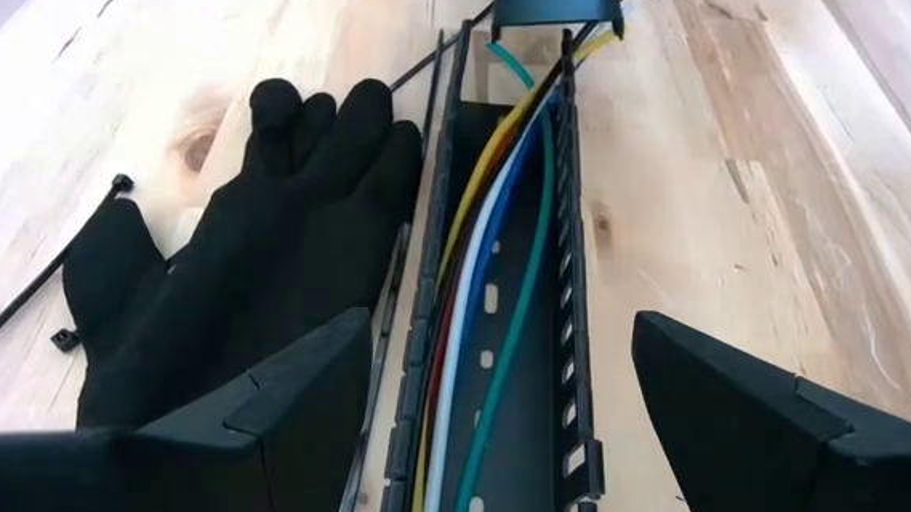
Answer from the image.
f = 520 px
the black slotted plastic tray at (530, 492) lateral displacement from the gripper axis = Right by 0.010 metres.
the black glove at (186, 317) left or right of hand = Left.
distance camera to the black slotted plastic tray = 0.157 metres.
forward gripper travel left to the black glove at (186, 317) = 0.054 metres.
